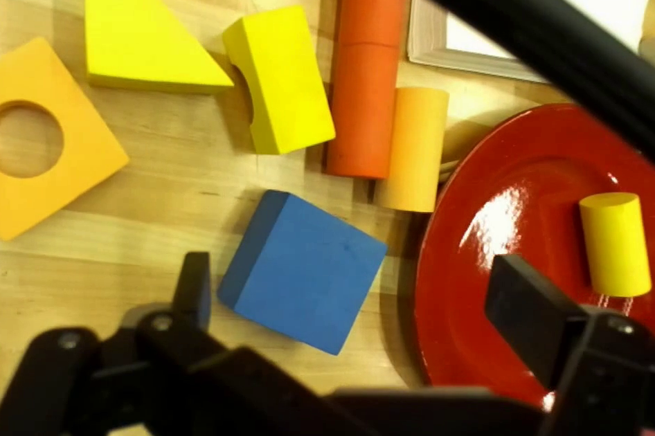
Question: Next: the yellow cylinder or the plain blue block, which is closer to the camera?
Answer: The plain blue block.

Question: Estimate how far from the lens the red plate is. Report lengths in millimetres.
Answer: 386 millimeters.

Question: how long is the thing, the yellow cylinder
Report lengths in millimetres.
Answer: 84 millimeters.

